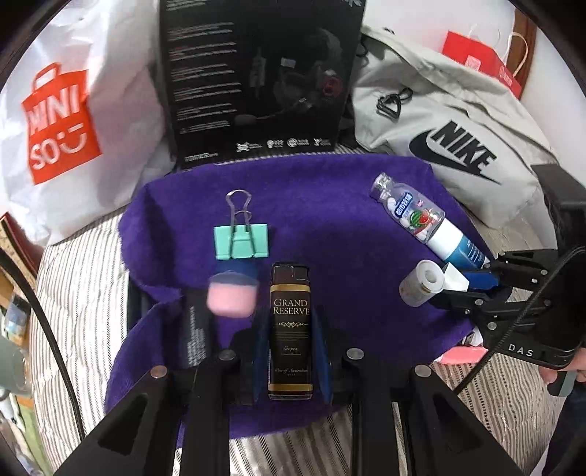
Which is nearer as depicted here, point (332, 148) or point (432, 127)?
point (432, 127)

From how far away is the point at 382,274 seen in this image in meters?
0.180

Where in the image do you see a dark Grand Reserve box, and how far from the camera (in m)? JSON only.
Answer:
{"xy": [290, 322], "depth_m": 0.114}

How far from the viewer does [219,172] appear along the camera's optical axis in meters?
0.192

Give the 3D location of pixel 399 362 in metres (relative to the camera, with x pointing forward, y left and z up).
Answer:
(0.139, -0.081, -0.080)

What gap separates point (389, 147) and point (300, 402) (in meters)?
0.303

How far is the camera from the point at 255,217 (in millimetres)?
201

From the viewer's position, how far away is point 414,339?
149 mm

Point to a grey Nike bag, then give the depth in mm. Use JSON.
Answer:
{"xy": [450, 121], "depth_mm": 191}

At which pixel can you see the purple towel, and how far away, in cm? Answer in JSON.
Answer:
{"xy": [329, 219], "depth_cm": 20.9}

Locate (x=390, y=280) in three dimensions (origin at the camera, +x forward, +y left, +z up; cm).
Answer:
(17.8, -8.6, -2.3)

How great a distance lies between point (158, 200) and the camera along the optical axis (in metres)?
0.178

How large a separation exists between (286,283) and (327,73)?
0.231m

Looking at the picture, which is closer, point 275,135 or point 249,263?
point 249,263

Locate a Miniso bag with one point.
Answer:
(62, 121)

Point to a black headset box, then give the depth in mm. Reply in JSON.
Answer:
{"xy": [256, 73], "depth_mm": 172}

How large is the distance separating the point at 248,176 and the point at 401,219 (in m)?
0.157

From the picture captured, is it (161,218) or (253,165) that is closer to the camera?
(161,218)

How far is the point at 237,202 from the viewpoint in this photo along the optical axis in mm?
204

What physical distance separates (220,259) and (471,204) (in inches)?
13.08

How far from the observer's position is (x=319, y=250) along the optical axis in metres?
0.188

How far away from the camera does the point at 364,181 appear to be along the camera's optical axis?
0.236 meters

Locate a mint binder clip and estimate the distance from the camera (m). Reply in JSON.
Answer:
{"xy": [241, 240], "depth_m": 0.171}
